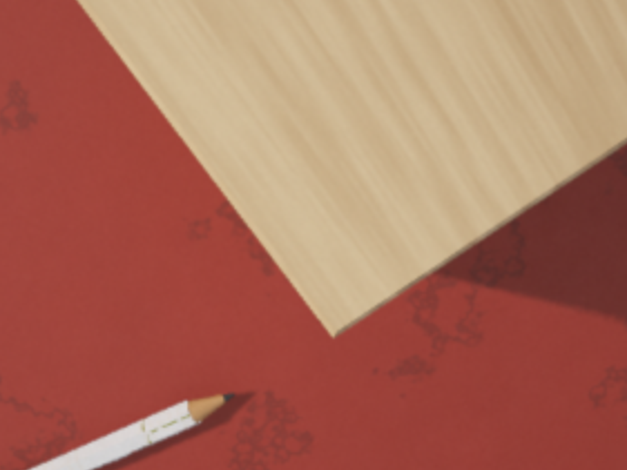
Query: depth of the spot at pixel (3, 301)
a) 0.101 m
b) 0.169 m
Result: b) 0.169 m
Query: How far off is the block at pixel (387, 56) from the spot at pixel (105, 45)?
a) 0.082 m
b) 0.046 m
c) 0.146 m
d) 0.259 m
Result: a) 0.082 m
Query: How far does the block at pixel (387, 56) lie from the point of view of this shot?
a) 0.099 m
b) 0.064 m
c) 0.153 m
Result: a) 0.099 m
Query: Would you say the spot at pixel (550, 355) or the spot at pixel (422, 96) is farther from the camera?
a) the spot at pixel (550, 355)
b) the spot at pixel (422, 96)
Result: a) the spot at pixel (550, 355)
